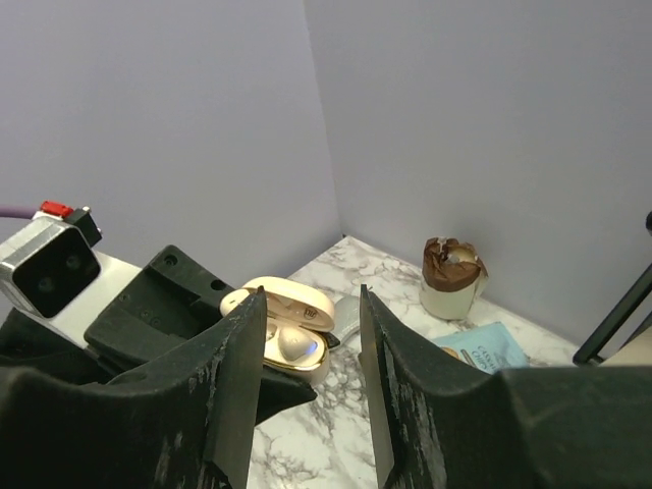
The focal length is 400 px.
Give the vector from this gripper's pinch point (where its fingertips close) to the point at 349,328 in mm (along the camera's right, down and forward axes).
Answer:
(49, 146, 663)

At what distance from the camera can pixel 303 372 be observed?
0.20m

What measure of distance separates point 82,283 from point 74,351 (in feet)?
0.20

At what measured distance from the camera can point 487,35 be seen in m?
0.58

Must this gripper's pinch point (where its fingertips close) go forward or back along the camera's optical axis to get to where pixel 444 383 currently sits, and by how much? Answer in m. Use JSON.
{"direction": "back", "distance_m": 0.083}

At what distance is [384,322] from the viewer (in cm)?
10.8

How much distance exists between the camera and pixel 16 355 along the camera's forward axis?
254 mm

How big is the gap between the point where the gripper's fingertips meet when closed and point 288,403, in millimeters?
84

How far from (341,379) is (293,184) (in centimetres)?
45.3

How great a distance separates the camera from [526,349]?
2.421ft

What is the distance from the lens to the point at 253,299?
13.3cm

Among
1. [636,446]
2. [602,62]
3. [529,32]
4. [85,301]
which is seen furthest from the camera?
[529,32]

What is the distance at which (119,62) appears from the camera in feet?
1.98

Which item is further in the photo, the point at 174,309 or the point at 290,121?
the point at 290,121

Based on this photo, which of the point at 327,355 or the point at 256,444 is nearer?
the point at 327,355

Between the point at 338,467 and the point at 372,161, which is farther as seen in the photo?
the point at 372,161

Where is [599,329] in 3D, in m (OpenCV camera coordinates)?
(0.317, 0.097, 0.463)

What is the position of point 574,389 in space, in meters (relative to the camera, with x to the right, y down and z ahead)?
(0.021, 0.012, 0.033)

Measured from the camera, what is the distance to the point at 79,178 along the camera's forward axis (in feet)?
2.05

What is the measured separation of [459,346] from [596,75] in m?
0.46

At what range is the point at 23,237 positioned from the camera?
20.6 cm

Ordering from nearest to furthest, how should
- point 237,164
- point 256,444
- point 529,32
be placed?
point 529,32 → point 256,444 → point 237,164

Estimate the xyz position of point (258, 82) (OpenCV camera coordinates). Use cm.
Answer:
(-13.8, -32.3, 78.1)

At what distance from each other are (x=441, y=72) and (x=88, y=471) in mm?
731

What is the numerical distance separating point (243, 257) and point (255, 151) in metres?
0.24

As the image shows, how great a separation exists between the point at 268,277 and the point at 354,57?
695 millimetres

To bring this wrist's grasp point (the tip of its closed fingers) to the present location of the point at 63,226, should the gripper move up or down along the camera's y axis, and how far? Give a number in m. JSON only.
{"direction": "up", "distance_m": 0.030}
